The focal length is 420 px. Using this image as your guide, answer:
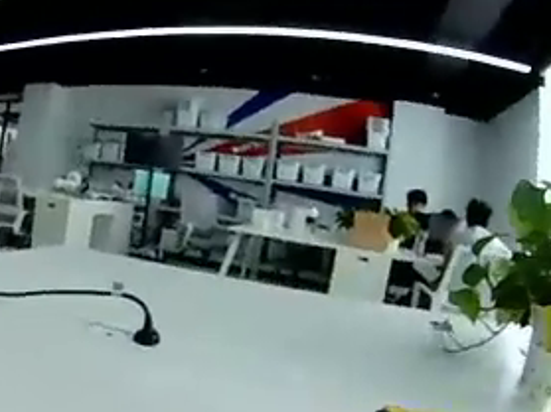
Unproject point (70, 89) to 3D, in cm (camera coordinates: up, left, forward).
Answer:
(176.7, 292.9, 541.6)

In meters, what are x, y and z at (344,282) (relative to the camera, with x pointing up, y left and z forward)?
(-0.518, -0.487, 2.822)

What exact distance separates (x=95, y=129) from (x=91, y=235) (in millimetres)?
2454

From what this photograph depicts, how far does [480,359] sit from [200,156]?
503.1 cm

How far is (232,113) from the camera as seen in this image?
557.2 centimetres

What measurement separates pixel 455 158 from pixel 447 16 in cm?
213.5

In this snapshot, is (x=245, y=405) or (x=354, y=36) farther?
(x=354, y=36)

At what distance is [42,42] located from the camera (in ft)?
12.982

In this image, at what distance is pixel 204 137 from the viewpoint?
5.489m

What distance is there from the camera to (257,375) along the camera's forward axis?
495mm

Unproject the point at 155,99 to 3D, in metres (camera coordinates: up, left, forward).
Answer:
(1.520, 1.645, 5.561)

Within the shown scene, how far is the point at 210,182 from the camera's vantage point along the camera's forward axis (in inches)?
212.78

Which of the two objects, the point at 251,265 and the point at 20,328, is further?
the point at 251,265

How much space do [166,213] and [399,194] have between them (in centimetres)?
279.8

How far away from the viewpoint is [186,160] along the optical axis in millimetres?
5439

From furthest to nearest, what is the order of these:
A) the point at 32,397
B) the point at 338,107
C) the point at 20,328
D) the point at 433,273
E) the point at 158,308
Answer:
the point at 338,107 → the point at 433,273 → the point at 158,308 → the point at 20,328 → the point at 32,397

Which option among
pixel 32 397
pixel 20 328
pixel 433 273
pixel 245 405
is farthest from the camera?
pixel 433 273

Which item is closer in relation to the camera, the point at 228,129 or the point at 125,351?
the point at 125,351

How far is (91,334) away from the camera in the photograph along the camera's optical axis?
20.14 inches

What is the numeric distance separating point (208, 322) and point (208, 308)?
0.086m

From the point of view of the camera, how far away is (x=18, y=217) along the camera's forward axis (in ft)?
10.504

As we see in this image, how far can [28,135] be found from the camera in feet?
16.518

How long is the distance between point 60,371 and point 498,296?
0.680 metres
